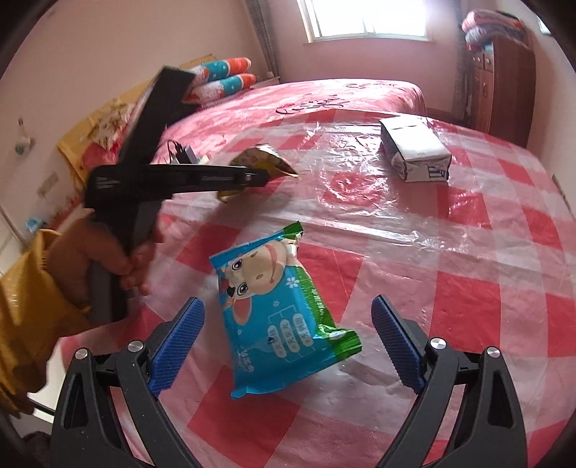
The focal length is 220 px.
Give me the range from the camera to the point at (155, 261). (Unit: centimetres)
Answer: 21.3
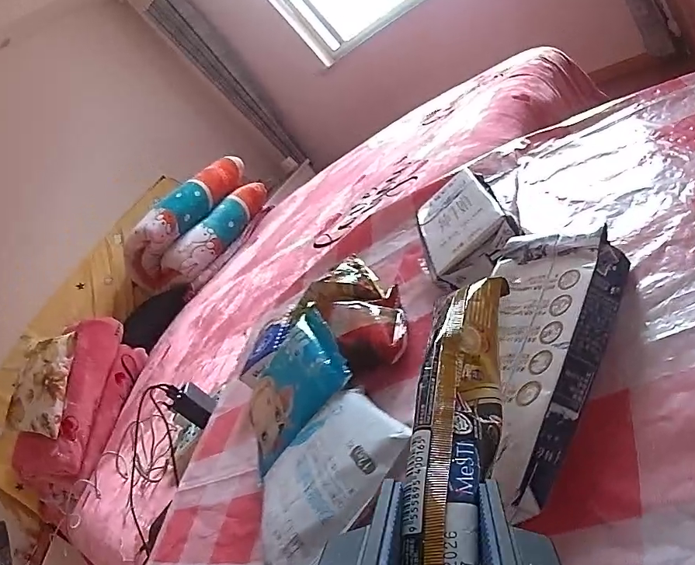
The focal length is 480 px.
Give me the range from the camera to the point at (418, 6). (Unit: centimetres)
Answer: 234.0
